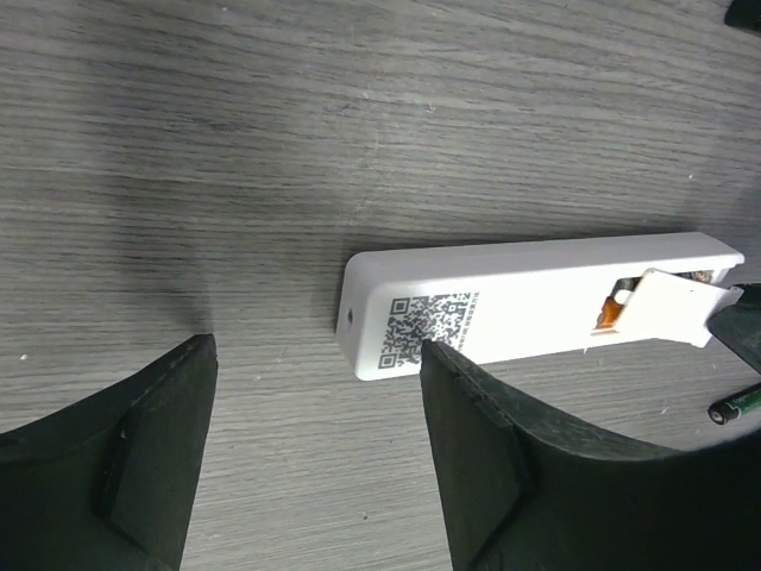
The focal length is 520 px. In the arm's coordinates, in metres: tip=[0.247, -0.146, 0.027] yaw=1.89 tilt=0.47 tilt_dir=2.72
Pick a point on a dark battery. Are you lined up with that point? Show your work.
Dark battery: at (740, 399)
Where the gripper would land: (299, 321)
Gap right in the image ≈ 0.255 m
Gap up in the image ≈ -0.106 m
Image right, in the arm's axes = (cos(yaw), sin(yaw)) = (cos(1.89), sin(1.89)) = (-0.314, 0.949)
Image up, in the arm's axes = (-sin(yaw), cos(yaw)) = (-0.949, -0.314)
Move = gap right × image right + gap up × image up = 0.255 × (-0.314, 0.949) + (-0.106) × (-0.949, -0.314) = (0.021, 0.275) m
New position = tip + move = (0.247, -0.146) + (0.021, 0.275) = (0.268, 0.129) m
Length of the move = √(0.021² + 0.275²) = 0.276 m
Lined up (within 0.02 m)? 0.276 ≥ 0.02, so no
